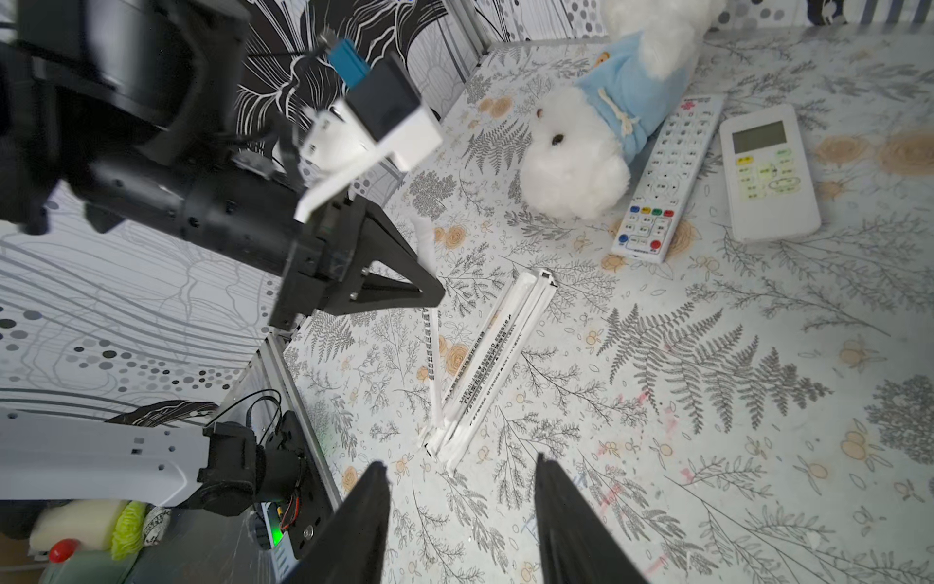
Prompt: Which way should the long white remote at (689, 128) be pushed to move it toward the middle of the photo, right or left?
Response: left

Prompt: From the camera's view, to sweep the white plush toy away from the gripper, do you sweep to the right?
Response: yes

